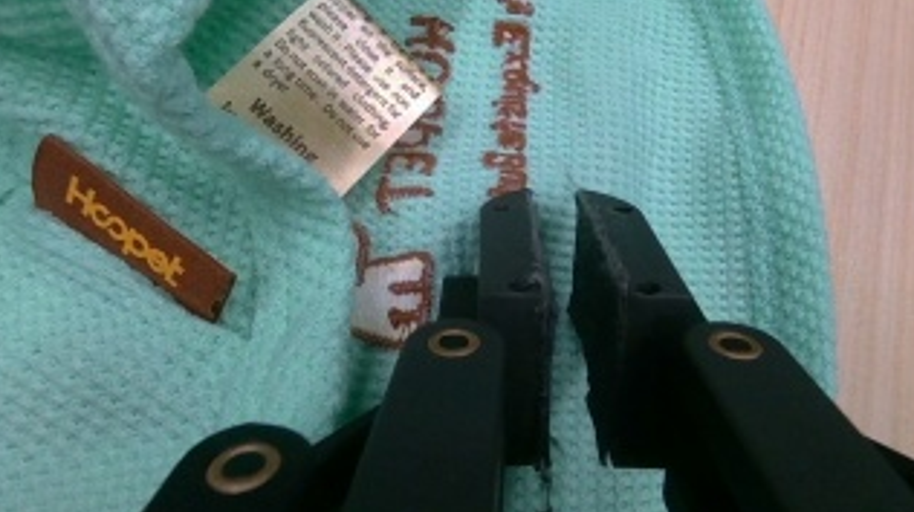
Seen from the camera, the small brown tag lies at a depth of 86 mm.
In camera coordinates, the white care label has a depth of 93 mm.
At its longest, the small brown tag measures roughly 33 mm.
